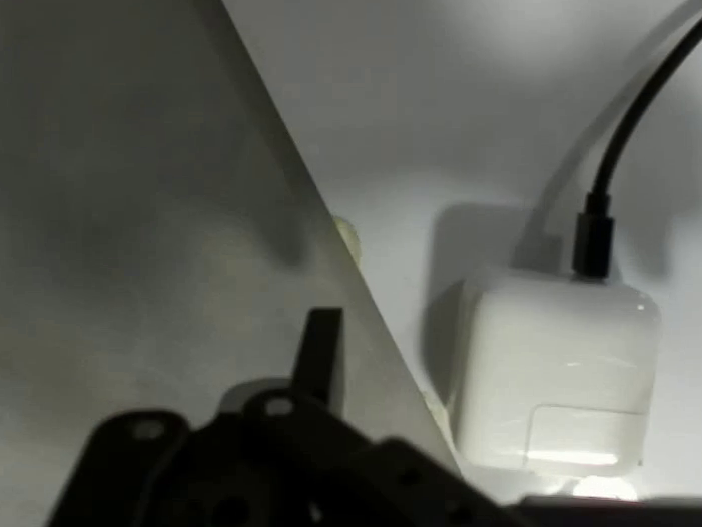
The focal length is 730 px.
[request] As seen in the photo, which lies farther from the camera: the adapter or the spot at pixel (673, 490)?
[reply] the spot at pixel (673, 490)
[request] Is the distance from the camera to the spot at pixel (637, 387) smaller than the distance from the camera to the spot at pixel (169, 97)? True or false?
[reply] true
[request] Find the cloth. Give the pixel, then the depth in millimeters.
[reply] I don't see any cloth in this image.
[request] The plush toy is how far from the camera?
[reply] I don't see any plush toy in this image.
